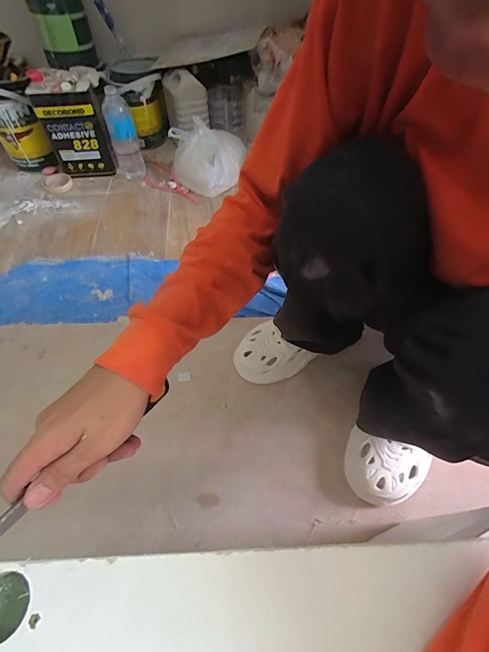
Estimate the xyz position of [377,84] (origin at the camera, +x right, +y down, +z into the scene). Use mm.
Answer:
(93, -170, 222)

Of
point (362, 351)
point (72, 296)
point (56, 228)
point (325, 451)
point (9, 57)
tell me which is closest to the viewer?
point (325, 451)

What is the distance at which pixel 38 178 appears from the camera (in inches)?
42.39

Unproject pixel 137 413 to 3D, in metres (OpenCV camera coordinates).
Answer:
(-0.083, 0.068, 0.244)

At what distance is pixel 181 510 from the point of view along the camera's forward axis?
1.549ft

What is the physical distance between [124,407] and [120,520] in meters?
0.33

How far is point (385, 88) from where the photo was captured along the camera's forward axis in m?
0.22

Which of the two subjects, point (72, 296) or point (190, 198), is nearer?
point (72, 296)

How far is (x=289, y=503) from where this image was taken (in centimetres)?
47.6

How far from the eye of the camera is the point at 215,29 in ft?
3.37

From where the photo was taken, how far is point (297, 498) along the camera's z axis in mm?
481

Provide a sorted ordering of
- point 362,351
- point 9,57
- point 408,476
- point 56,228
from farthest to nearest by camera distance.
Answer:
point 9,57 > point 56,228 > point 362,351 > point 408,476

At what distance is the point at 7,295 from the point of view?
2.496 ft

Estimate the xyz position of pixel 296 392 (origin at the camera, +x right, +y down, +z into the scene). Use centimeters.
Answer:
(9.4, 12.2, 57.9)

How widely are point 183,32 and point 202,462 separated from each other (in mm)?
1470

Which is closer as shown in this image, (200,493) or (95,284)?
(200,493)

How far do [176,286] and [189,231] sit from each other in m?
0.68

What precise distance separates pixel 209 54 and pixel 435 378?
50.64 inches

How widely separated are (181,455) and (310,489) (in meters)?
0.21

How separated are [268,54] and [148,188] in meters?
0.52

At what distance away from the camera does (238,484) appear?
1.609ft

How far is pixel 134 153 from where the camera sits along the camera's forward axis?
39.71 inches

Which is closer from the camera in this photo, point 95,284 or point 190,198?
point 95,284
